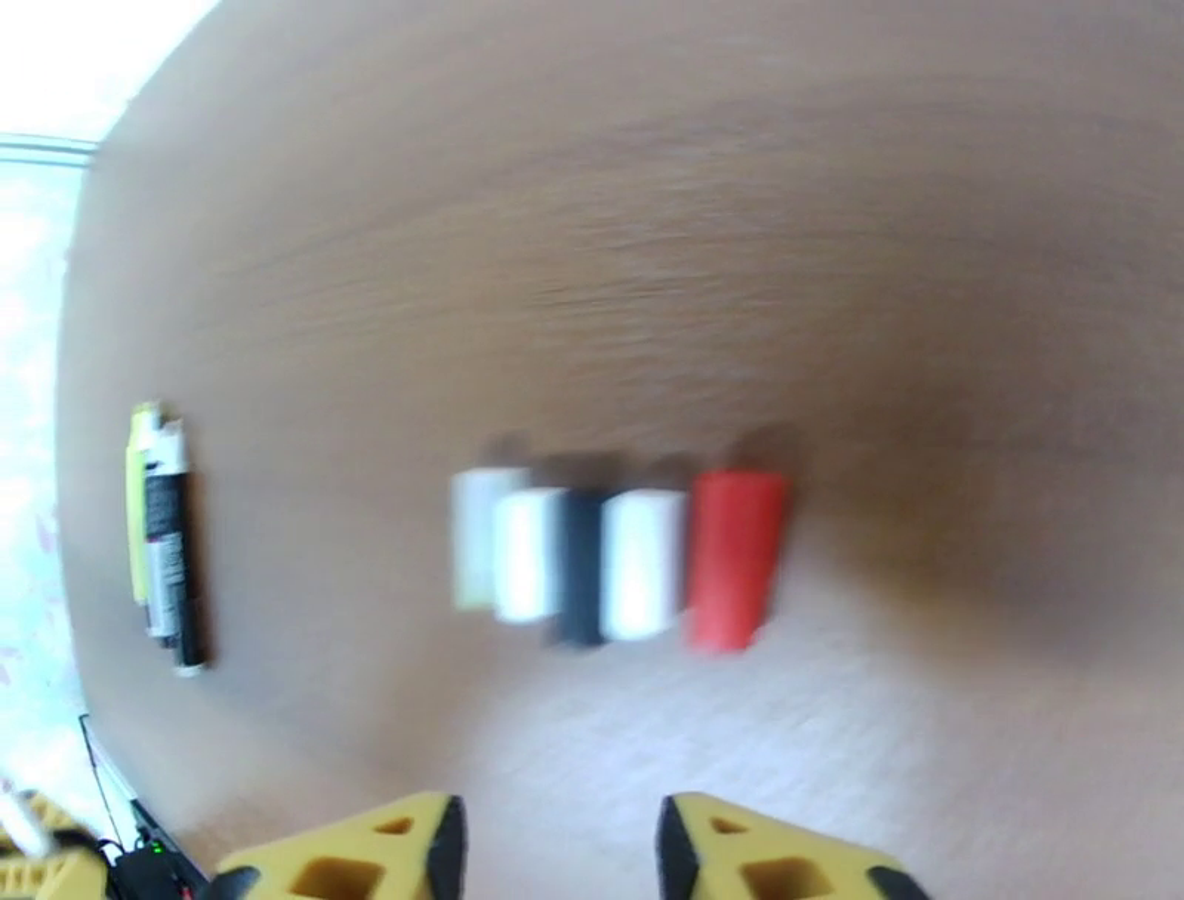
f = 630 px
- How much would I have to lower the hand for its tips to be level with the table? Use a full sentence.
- The fingertips are 6.6 cm off the table.
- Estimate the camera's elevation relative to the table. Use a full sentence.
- The camera is 14.0 cm above the table.
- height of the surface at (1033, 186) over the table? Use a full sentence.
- Relative to the table, the height of the surface at (1033, 186) is 0.0 cm.
